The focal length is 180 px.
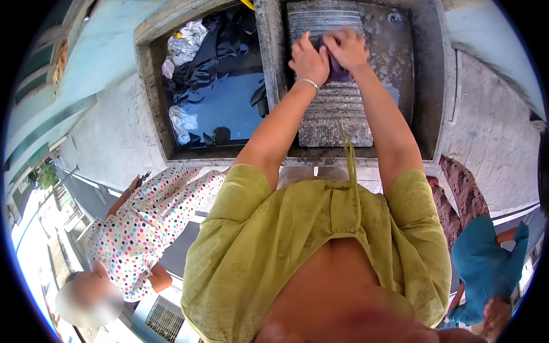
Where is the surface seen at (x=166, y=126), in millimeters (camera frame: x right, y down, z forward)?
(-436, -181, 609)

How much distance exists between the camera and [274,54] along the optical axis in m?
0.362

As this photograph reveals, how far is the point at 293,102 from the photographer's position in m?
0.326

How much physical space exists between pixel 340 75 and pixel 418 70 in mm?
338

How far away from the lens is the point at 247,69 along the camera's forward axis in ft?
1.553

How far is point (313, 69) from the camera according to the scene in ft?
1.088

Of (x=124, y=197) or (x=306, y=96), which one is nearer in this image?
(x=306, y=96)

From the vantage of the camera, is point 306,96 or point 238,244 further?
point 306,96

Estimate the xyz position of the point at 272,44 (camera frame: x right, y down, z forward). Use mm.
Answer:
(-6, -302, 346)

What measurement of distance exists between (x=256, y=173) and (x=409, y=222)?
0.238 metres

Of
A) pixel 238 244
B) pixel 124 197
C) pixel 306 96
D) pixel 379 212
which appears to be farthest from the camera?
pixel 124 197

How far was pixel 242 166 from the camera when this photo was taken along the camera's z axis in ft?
0.917

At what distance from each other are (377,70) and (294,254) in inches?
22.84

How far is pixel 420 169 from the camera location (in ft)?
0.730

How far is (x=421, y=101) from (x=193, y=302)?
2.382ft

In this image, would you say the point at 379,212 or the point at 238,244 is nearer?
the point at 238,244

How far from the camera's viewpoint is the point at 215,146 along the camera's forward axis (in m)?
0.635

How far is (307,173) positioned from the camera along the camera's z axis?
0.723 m

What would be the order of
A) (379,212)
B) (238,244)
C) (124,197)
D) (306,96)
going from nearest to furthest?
(238,244) → (379,212) → (306,96) → (124,197)

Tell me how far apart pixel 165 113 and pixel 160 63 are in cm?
21.0

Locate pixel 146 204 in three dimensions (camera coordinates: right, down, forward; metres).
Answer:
(-0.666, 0.169, 0.749)

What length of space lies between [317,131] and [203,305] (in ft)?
1.557

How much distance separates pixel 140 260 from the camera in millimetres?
581
